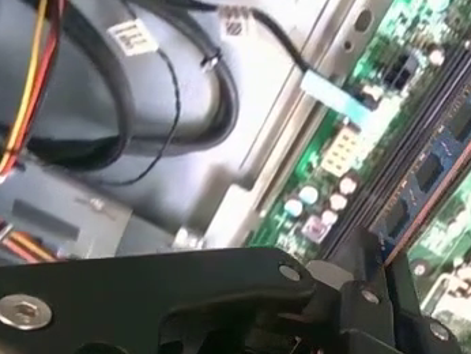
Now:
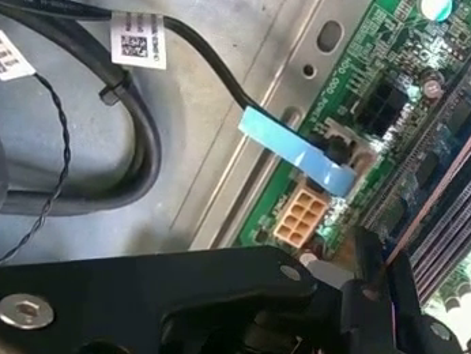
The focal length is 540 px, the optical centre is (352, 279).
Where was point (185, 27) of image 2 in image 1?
[265, 16]
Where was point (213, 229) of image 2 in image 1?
[274, 166]
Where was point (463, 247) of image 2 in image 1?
[459, 178]
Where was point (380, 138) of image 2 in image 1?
[399, 94]
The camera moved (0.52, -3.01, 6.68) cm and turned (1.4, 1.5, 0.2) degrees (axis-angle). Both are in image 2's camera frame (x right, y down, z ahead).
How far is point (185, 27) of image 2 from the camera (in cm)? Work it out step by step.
In image 1: (265, 16)
Lens distortion: small
With the camera's turn undone = (265, 16) rotated by (-1.4, -1.5, -0.2) degrees = (251, 31)
Disparity in x = 251 − 185 = 66 px
Pixels from centre = 251 − 352 = -101 px
Depth = (focal length × move right − pixels from centre × move ahead) / disparity = (540 × 0.52 − (-101) × 6.68) / 66 = (280.8 − (-674.68)) / 66 = 955.48 / 66 = 14.5 cm
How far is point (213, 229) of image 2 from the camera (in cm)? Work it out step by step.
In image 1: (274, 166)
Lens distortion: small
With the camera's turn undone = (274, 166) rotated by (-1.4, -1.5, -0.2) degrees = (260, 180)
Disparity in y = 180 − 229 = -49 px
Pixels from centre = 180 − 279 = -99 px
Depth = (focal length × move down − pixels from centre × move ahead) / disparity = (540 × (-3.01) − (-99) × 6.68) / (-49) = (-1625.4 − (-661.32)) / (-49) = -964.08 / (-49) = 19.7 cm
